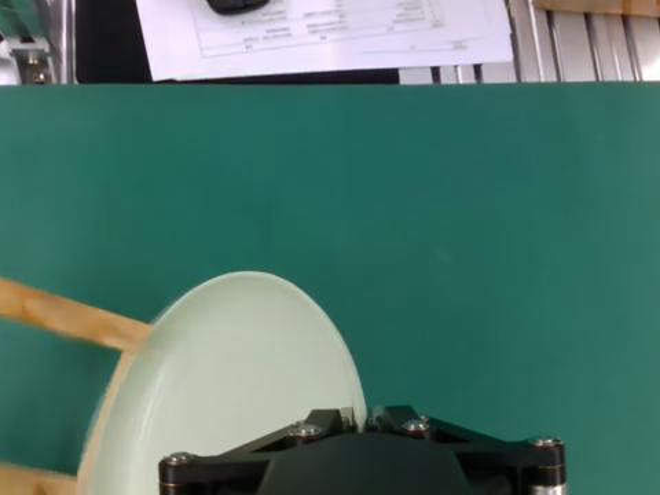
**From the camera, how far is point (57, 46)?**
0.490 meters

**What is the distance between the camera and point (248, 85)?**
0.511 meters

**Estimate the true distance between point (83, 334) and point (57, 46).**
0.221 meters

**Looking at this photo, what's the depth of point (165, 32)?**
0.511 meters

**Give the depth of point (83, 334) relative to the camera.**
0.447 meters

**For this image, is point (468, 213) less than 0.9 meters away from the camera?**
yes

**Distance between point (248, 85) and point (116, 84) please**
0.100 meters

**How far back from the lens is point (517, 312)?**
0.507 meters

